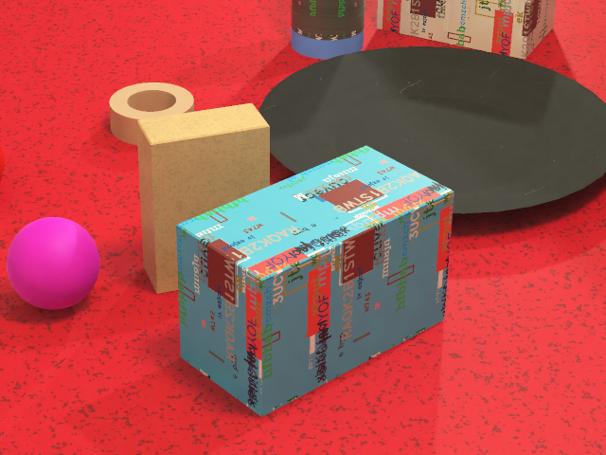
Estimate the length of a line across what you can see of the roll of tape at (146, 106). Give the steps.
Real size: about 5.5 cm
Opposite edges: (111, 127), (179, 87)
Size in the image = sqrt((179 - 111)^2 + (127 - 87)^2) = 79 px
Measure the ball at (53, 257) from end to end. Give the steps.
Real size: about 4.8 cm
Opposite edges: (53, 217), (53, 309)
Size in the image = 309 - 217 = 92 px
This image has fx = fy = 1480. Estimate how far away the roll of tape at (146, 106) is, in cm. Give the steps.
Distance from the camera = focal length * real size / size in the image = 1480 * 5.5 / 79 = 103.0 cm
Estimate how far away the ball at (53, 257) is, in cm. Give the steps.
Distance from the camera = focal length * real size / size in the image = 1480 * 4.8 / 92 = 77.2 cm
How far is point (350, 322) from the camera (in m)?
0.732
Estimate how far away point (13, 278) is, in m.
0.771
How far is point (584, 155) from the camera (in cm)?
91.9
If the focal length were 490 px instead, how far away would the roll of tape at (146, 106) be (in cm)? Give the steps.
Distance from the camera = focal length * real size / size in the image = 490 * 5.5 / 79 = 34.1 cm
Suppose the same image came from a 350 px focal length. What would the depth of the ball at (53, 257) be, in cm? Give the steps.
Distance from the camera = focal length * real size / size in the image = 350 * 4.8 / 92 = 18.3 cm
